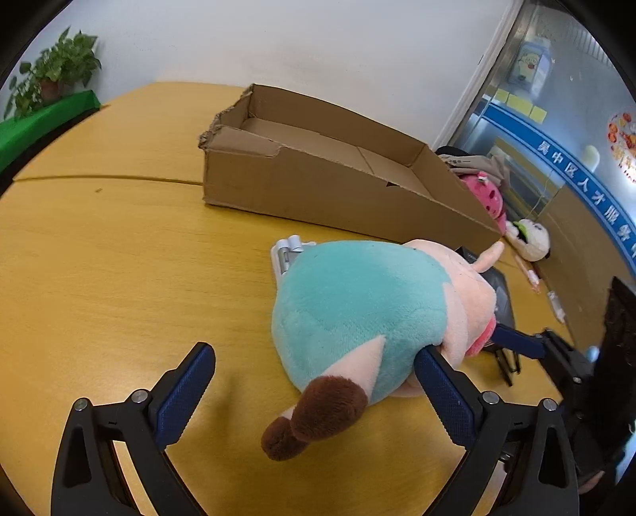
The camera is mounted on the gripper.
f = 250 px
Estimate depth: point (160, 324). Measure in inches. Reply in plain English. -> The z-distance from the camera to point (160, 324) is 5.9 inches.
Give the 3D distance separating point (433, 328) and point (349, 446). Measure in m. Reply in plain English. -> The Euclidean distance from point (433, 328) to point (349, 446) measures 0.104 meters.
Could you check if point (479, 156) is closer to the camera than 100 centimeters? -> Yes.
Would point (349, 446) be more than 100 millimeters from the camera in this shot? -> Yes.
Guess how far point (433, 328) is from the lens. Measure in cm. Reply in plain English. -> The camera sees point (433, 328) at a depth of 10.3 centimeters.
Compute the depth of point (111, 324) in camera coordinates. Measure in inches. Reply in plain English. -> Seen from the camera, point (111, 324) lies at a depth of 5.1 inches.
